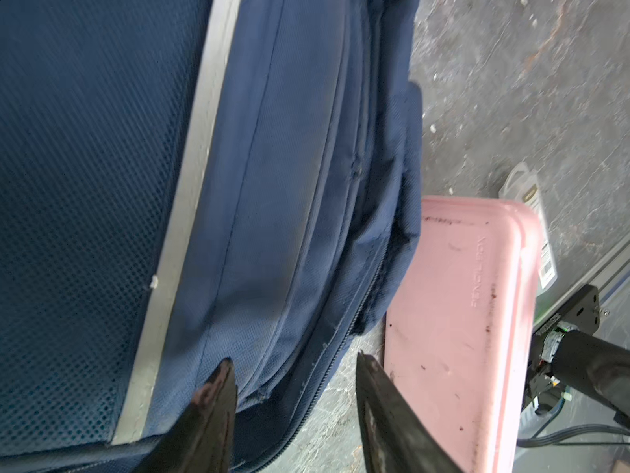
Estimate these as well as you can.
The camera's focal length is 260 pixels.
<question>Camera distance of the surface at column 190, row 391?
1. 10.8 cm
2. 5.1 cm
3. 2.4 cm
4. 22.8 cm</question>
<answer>1</answer>
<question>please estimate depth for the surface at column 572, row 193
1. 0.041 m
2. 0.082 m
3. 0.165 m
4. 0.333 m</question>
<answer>4</answer>
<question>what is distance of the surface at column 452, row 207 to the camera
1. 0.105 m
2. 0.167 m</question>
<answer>2</answer>
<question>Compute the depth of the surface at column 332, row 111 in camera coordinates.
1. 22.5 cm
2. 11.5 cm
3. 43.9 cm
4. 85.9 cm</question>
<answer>2</answer>
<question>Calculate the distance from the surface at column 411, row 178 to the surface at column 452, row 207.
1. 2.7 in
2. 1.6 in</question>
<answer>2</answer>
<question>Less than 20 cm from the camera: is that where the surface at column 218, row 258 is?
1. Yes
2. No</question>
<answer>1</answer>
